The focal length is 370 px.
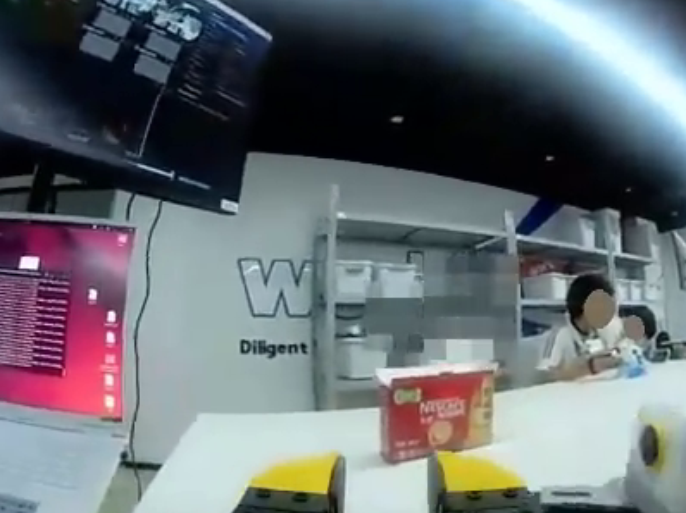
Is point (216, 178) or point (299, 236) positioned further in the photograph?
point (299, 236)

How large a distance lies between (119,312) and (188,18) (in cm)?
43.1

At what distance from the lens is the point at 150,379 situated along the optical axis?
240.4cm

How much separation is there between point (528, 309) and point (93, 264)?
3.442 metres

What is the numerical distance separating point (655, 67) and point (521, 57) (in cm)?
110.0

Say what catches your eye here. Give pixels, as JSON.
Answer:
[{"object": "laptop screen", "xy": [24, 315]}]

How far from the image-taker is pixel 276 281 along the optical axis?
2.871 meters

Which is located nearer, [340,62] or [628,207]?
[340,62]

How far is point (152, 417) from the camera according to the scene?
2.338 m

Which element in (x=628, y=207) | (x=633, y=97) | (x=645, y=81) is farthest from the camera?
(x=628, y=207)

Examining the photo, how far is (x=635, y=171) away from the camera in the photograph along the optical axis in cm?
302.7

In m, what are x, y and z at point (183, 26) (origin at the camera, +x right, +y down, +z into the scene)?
(-0.253, -0.347, 0.430)

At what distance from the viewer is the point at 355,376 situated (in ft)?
7.514

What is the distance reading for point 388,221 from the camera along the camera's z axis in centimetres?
259.3

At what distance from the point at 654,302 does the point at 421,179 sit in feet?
11.446

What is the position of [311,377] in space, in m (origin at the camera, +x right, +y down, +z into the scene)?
(-0.272, 0.956, 2.777)

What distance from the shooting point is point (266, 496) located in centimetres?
7.8

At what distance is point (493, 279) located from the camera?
132.22 inches
